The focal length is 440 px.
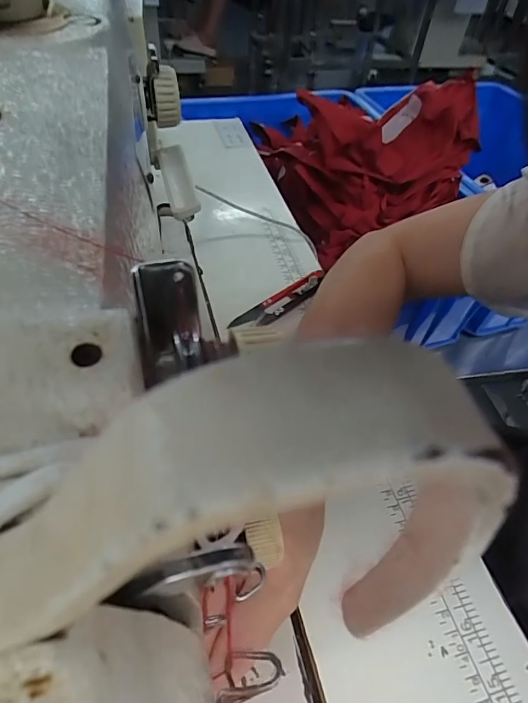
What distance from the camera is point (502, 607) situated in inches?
9.47

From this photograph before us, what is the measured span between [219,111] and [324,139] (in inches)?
14.96

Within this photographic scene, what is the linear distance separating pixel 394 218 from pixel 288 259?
23.2cm

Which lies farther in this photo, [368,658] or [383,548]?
[383,548]

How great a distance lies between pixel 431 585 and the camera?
0.800 feet

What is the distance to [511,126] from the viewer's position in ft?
3.528

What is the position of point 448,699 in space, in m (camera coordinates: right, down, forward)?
(0.090, 0.169, 0.213)

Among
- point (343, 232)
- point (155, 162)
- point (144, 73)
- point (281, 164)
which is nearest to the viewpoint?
point (144, 73)

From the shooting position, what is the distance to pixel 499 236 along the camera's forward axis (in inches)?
11.15

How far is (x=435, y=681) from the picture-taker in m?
0.217

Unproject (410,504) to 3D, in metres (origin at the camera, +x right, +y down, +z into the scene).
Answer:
(0.091, 0.095, 0.272)

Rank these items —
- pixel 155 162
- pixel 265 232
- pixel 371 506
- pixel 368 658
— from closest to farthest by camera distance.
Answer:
pixel 368 658 → pixel 371 506 → pixel 155 162 → pixel 265 232

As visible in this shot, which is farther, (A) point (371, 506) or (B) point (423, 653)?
(A) point (371, 506)

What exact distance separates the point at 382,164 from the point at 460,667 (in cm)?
52.9

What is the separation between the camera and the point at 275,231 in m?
0.448

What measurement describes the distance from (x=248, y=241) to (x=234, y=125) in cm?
26.6

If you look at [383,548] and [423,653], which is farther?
[383,548]

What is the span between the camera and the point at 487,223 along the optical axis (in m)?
0.287

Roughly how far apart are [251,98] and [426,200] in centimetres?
42.4

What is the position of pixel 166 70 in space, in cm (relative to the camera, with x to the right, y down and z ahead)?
(-6.9, -20.0, 31.2)

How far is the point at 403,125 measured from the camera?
63.6cm

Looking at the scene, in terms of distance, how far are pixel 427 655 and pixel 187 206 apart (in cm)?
32.7

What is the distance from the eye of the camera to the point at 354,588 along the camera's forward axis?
9.59 inches
